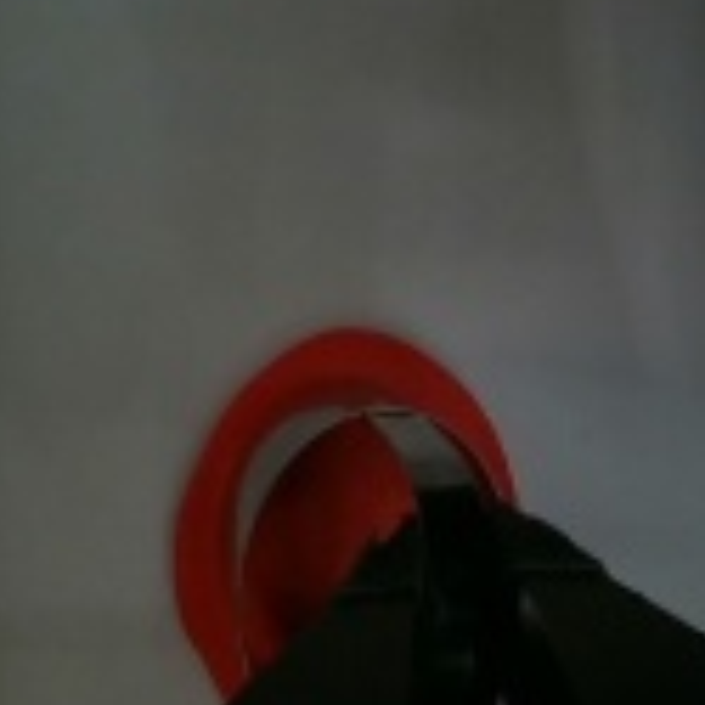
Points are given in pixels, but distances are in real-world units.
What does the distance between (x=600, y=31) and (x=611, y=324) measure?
0.054 m

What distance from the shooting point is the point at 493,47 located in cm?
21.3

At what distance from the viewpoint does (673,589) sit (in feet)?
0.745

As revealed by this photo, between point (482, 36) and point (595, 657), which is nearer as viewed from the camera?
point (595, 657)

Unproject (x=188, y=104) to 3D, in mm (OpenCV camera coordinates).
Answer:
(-36, -41, 206)

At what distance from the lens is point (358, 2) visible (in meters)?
0.209

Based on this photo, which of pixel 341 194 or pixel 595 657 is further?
pixel 341 194

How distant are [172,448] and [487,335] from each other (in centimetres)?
7.8

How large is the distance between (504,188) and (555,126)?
0.056ft

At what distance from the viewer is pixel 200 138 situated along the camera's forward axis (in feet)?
0.677

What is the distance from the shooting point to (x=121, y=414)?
207mm

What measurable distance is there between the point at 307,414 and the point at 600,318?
0.076 meters

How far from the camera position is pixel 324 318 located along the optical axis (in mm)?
212

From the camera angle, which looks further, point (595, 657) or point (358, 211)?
point (358, 211)

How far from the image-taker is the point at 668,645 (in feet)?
0.298

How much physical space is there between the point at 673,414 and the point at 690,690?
151 millimetres

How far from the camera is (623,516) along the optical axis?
224 mm

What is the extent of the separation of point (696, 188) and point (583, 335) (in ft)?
0.133

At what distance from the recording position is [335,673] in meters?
0.092

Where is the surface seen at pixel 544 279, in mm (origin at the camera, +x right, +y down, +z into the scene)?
(48, -13, 218)

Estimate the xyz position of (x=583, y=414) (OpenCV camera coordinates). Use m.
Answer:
(0.059, 0.012, 0.221)
